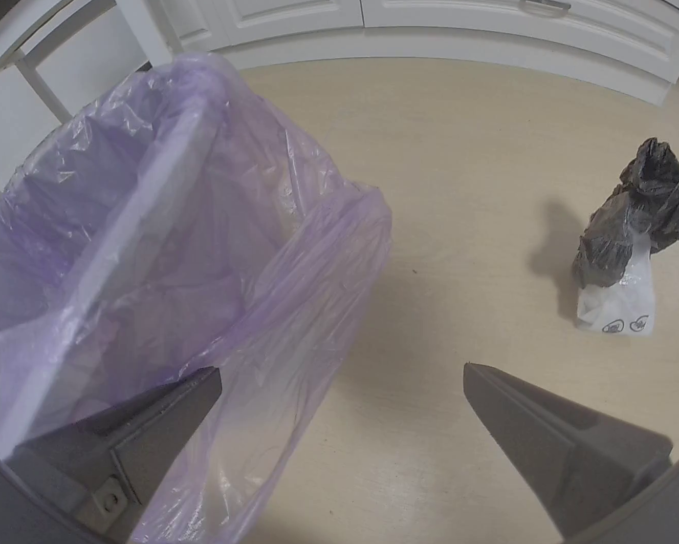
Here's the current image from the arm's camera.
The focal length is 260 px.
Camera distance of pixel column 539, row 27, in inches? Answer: Pixel column 539, row 27 sits about 12.9 in away.
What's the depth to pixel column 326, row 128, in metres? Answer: Estimated at 0.430 m.
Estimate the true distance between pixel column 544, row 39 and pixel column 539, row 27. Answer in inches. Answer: It's about 1.3 in.
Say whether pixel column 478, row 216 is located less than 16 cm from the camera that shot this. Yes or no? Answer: No.
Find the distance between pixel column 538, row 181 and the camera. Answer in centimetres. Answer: About 30.5 cm.
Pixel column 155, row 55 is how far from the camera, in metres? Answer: I'd say 0.199 m.
